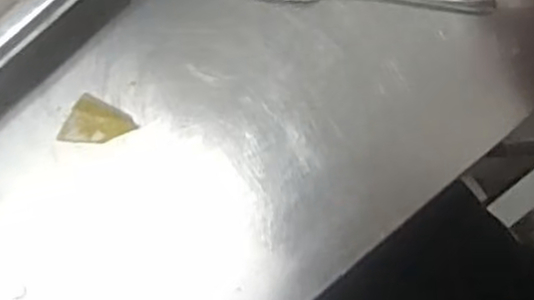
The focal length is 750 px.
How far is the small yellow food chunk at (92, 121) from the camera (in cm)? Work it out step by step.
Edge pixels: (61, 126), (137, 126)
True size ≈ 3.7 cm
Size in pixels = 137 - 61 = 76 px
Distance = focal length · true size / size in pixels = 750 · 3.7 / 76 = 36.5 cm
